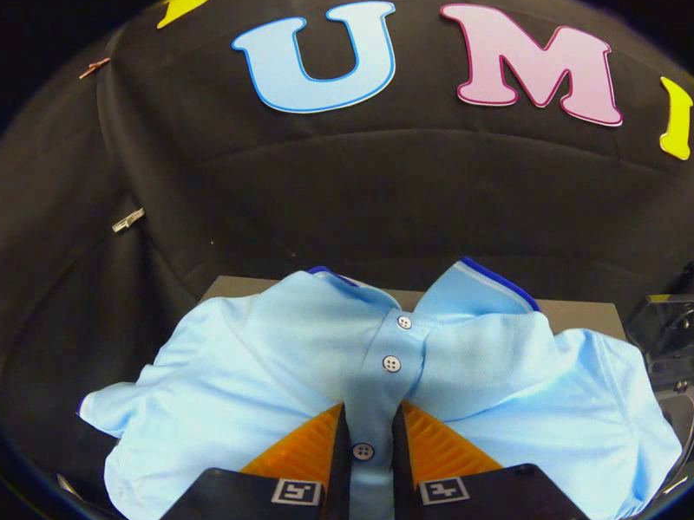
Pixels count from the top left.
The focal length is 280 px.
Prompt: is pixel column 301, row 120 further away than 20 centimetres from cam
Answer yes or no.
Response: yes

Prompt: Pixel column 376, row 214 closer than 110 centimetres to the lens? Answer yes or no.
Response: yes

Prompt: Say how much deeper pixel column 317, row 182 sits than pixel column 540, row 161.
Response: about 15.8 centimetres

Prompt: Pixel column 152, row 163 is how far from the camera?
Response: about 59.3 centimetres

Prompt: need distance pixel column 369, row 223 to pixel column 408, row 159
Response: about 20.2 centimetres

Prompt: How far from the camera would you say pixel column 408, row 159 is?
Response: about 53.7 centimetres

